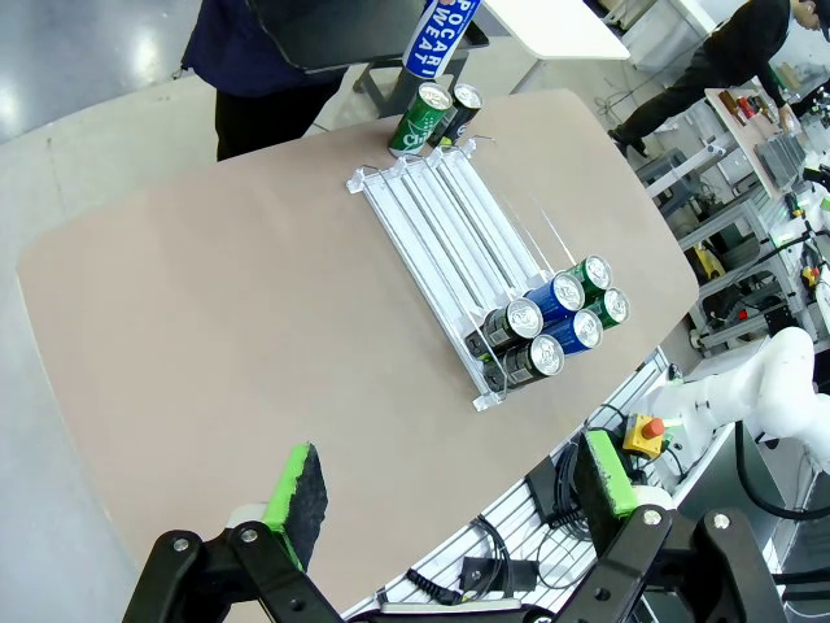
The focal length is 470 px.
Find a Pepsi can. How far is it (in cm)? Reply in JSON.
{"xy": [577, 331], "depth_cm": 56.9}
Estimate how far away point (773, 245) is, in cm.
181.6
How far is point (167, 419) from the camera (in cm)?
47.6
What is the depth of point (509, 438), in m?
0.646
